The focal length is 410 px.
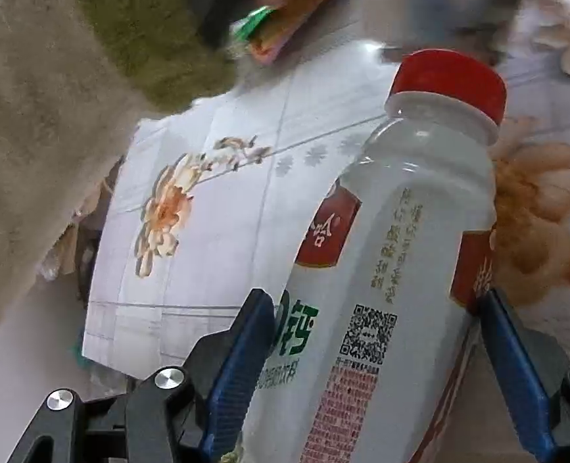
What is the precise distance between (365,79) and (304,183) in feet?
0.257

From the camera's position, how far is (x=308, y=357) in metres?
0.107

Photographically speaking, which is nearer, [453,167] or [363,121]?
[453,167]

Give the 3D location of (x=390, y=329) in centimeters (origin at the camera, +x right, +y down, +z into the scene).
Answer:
(2.8, 2.7, 10.4)

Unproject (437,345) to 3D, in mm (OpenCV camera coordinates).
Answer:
(41, 32, 103)

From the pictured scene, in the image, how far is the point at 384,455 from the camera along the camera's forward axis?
0.312 ft

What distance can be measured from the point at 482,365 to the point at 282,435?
0.087 meters

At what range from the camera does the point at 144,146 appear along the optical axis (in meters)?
0.472

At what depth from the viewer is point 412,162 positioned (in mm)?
120

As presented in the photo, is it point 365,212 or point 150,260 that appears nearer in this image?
point 365,212

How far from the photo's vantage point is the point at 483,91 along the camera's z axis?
0.128 metres

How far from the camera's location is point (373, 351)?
0.103 meters

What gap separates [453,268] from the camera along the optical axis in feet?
0.357

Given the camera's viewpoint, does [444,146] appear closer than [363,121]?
Yes

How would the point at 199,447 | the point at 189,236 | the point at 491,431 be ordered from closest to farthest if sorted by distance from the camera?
the point at 199,447 → the point at 491,431 → the point at 189,236

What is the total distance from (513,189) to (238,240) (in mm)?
177

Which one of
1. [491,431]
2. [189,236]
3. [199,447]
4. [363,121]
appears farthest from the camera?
[189,236]

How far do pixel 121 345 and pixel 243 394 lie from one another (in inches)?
11.63

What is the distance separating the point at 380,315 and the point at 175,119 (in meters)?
0.394

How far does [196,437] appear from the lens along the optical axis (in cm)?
7.4

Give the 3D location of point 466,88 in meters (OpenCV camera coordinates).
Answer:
(0.064, -0.052, 0.128)

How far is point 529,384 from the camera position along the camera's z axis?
0.073 meters
